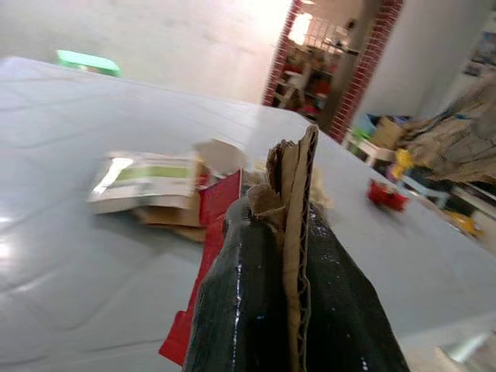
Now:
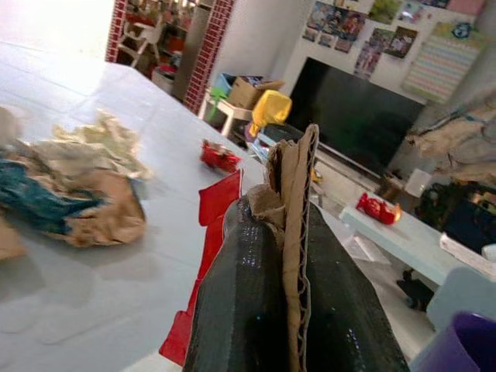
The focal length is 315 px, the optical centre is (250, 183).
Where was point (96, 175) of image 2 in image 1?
hidden
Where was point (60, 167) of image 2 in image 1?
hidden
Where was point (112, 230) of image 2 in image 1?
hidden
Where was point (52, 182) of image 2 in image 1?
hidden
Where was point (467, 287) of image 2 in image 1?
out of view
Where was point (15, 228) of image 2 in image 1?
hidden
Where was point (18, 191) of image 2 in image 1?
hidden
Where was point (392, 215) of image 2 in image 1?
out of view
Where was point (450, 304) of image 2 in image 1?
out of view
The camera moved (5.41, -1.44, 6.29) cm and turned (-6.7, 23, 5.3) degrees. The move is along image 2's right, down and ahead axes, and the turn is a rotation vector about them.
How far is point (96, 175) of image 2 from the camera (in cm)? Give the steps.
Same point in image 1: hidden, so can't triangulate
Estimated depth ≈ 29.4 cm
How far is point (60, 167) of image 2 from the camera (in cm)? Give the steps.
Same point in image 1: hidden, so can't triangulate
Estimated depth ≈ 29.9 cm
